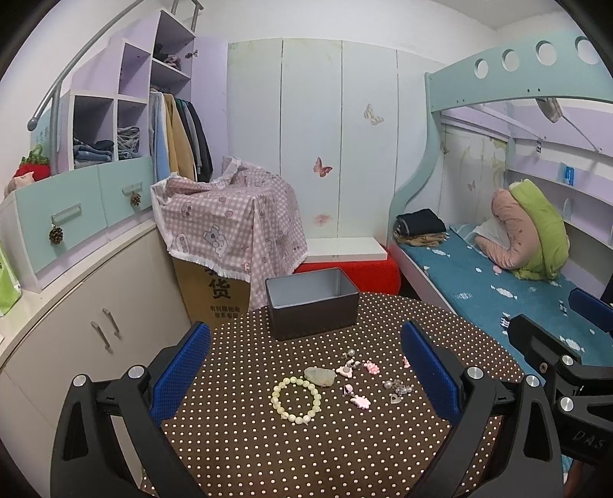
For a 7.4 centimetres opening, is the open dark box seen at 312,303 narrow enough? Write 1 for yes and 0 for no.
0

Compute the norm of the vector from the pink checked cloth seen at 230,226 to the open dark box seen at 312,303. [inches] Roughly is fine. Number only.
24

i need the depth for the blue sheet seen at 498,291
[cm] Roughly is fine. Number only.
91

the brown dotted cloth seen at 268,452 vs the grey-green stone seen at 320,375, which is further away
grey-green stone

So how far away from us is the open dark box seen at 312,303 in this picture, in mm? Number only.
354

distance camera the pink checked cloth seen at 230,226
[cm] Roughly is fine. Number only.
85

